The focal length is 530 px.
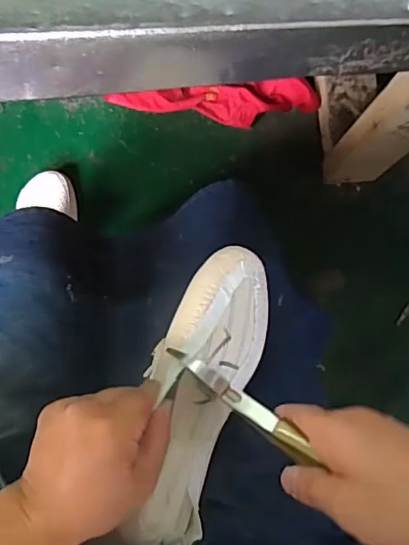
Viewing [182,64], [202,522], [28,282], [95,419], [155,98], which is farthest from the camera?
[155,98]

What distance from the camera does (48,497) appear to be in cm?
32.0

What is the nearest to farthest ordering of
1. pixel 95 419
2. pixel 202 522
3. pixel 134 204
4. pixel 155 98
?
pixel 95 419 → pixel 202 522 → pixel 134 204 → pixel 155 98

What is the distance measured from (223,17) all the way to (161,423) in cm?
27.3

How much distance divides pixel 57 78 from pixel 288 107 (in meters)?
0.782

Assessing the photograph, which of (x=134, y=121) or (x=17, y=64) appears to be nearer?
(x=17, y=64)

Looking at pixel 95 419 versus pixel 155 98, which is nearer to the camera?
pixel 95 419

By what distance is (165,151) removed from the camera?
1.039 m

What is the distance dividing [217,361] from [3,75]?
25.6 cm

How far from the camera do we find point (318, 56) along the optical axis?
377 millimetres

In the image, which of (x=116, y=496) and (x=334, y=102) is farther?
(x=334, y=102)

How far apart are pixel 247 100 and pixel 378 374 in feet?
1.925

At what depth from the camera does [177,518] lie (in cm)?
40.7

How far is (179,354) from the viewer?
38.1 centimetres

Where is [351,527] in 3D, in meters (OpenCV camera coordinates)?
(0.078, 0.138, 0.292)

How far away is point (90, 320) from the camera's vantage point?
1.664ft

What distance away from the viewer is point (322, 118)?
1.027m

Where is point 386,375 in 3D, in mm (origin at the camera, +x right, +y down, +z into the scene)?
(345, 199, 1053)

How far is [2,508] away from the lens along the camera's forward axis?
1.059ft

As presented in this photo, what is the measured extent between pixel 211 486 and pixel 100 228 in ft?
1.972

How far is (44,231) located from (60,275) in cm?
4.7

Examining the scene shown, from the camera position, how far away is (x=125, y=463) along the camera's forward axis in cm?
33.2

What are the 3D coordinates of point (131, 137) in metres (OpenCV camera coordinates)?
(-0.148, -0.269, 1.056)
